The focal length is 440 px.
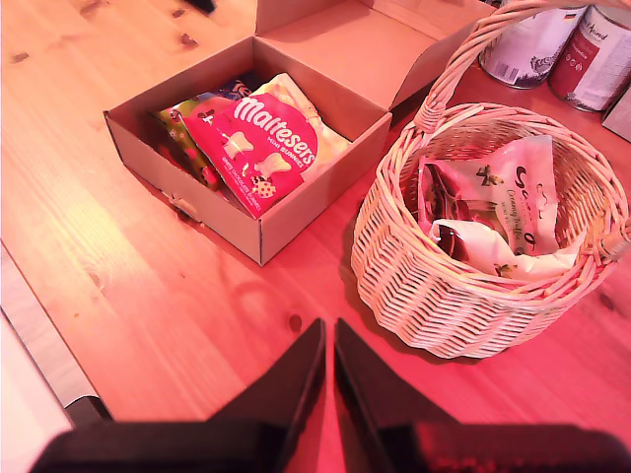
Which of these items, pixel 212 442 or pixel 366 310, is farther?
pixel 366 310

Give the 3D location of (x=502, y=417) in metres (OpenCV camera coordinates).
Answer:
(0.142, 0.140, 0.352)

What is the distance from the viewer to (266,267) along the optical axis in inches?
16.22

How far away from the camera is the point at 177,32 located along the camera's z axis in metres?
0.622

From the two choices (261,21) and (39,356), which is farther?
(261,21)

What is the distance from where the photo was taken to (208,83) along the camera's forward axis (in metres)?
0.495

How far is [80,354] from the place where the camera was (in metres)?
0.349

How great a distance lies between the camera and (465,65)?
0.302 meters

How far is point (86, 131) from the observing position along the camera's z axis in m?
0.491

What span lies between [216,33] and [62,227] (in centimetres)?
36.3

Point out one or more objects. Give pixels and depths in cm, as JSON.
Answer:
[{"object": "table", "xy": [149, 297], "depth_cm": 38.3}, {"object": "red bag", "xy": [264, 148], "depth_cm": 45.1}, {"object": "cardboard box", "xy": [297, 211], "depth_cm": 39.6}, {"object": "woven basket", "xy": [434, 286], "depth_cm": 29.5}]

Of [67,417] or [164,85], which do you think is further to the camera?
[164,85]

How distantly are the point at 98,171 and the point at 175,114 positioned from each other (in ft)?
0.335

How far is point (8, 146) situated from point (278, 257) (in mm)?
313

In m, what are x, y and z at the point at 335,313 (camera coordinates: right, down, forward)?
(0.012, 0.066, 0.391)

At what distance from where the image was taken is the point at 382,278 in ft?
1.093

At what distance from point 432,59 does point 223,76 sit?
234mm

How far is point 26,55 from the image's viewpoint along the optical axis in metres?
0.559
